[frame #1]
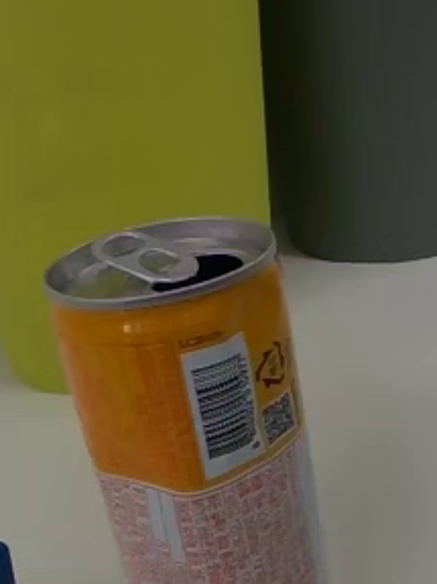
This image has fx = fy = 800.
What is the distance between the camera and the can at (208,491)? 175 mm
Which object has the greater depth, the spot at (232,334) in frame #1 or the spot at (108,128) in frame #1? the spot at (108,128) in frame #1
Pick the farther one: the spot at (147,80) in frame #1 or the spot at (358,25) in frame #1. the spot at (358,25) in frame #1
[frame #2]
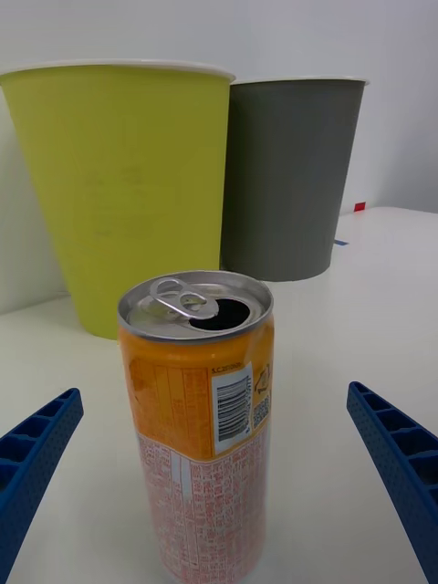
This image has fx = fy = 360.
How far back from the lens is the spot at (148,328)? 109 mm
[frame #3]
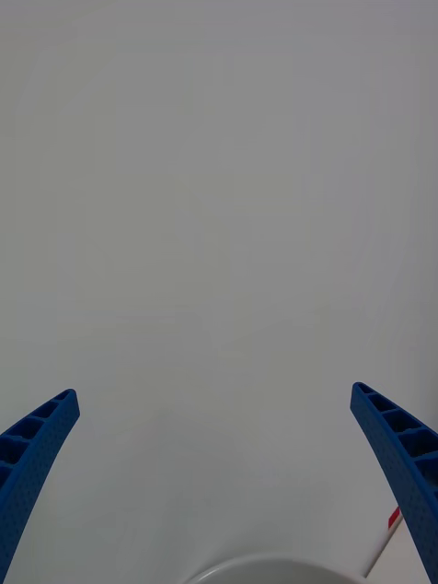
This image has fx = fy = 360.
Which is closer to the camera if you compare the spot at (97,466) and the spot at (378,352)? the spot at (97,466)
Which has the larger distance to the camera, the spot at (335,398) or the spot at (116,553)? the spot at (335,398)
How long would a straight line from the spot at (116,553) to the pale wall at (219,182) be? 253 mm
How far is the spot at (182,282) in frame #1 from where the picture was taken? 173 mm
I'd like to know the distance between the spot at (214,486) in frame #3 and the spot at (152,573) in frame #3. 68 mm
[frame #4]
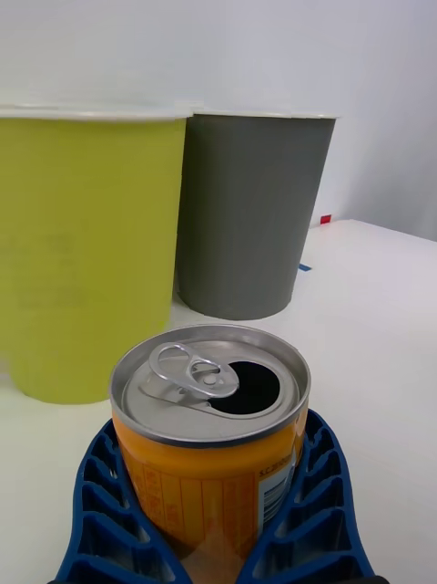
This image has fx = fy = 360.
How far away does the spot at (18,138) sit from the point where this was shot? 191 mm
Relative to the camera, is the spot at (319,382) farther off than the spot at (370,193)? no
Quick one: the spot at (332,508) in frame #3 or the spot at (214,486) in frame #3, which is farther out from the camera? the spot at (332,508) in frame #3
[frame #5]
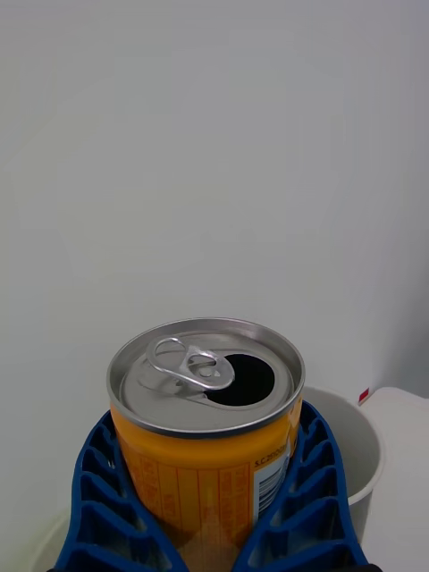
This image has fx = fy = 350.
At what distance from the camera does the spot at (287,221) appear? 490 mm
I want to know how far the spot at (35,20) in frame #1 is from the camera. 336 mm
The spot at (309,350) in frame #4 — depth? 392 mm
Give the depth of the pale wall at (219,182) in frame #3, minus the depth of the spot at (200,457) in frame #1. 82 mm
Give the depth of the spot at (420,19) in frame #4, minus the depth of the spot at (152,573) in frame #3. 438 mm
